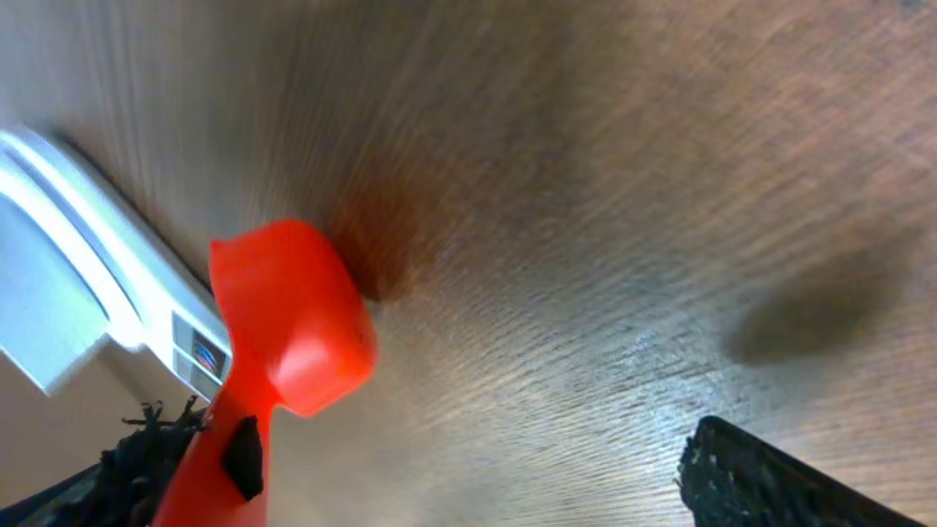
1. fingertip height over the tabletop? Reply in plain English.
The tips are 4.1cm up.
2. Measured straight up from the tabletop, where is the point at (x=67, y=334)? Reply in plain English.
It's 6.2cm up.
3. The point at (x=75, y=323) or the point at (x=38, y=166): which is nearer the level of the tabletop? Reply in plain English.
The point at (x=38, y=166) is lower.
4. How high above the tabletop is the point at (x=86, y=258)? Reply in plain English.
It's 3.5cm up.
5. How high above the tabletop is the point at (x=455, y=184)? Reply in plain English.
It's 0.0cm up.
